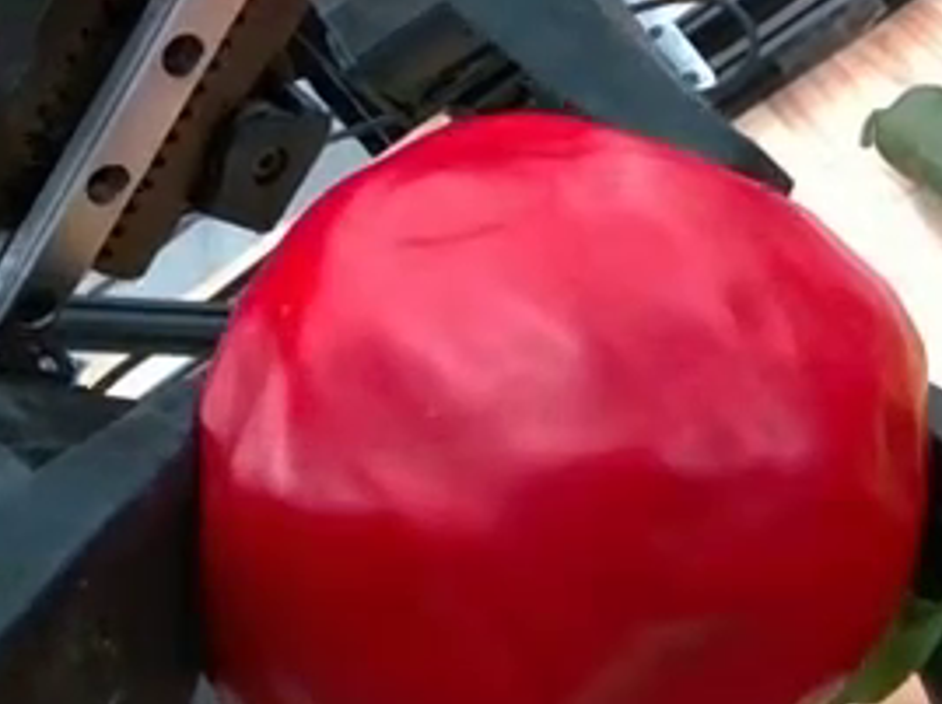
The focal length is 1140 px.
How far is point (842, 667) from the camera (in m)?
0.081
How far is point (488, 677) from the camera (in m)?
0.078
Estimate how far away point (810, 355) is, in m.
0.080
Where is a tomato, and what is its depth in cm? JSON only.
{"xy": [569, 443], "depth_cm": 7.6}
